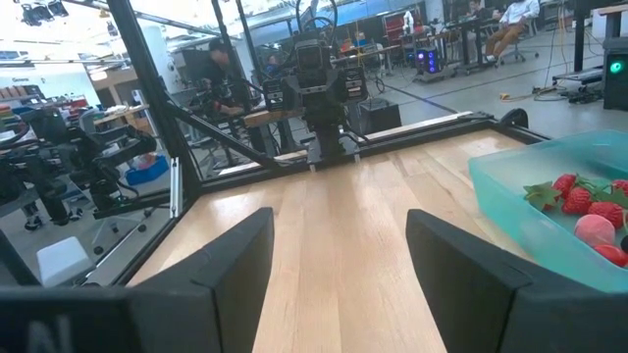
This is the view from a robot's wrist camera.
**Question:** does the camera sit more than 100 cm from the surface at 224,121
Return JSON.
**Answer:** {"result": true}

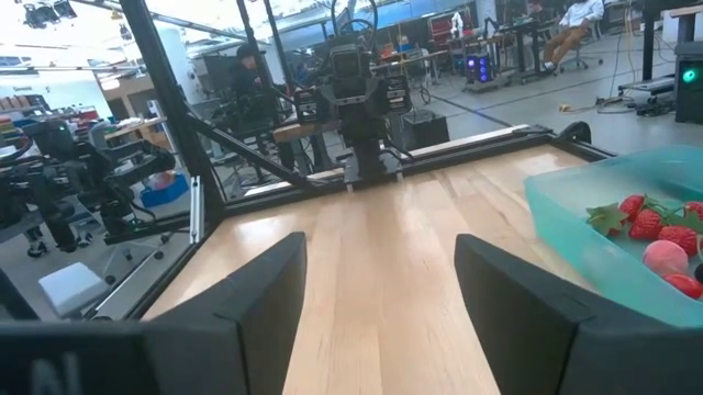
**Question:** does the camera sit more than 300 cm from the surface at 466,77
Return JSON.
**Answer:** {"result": true}

